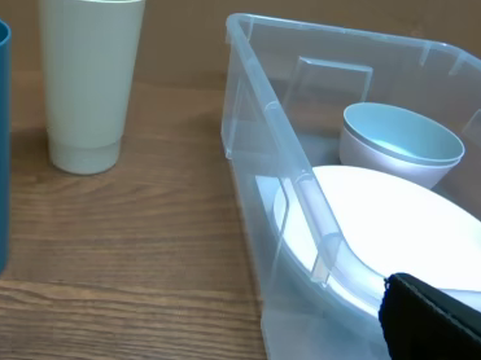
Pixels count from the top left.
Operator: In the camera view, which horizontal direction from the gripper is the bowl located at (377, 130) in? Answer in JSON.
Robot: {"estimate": "right"}
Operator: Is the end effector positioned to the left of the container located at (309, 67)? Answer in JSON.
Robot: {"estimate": true}
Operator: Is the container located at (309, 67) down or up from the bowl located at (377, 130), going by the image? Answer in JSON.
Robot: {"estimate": "up"}
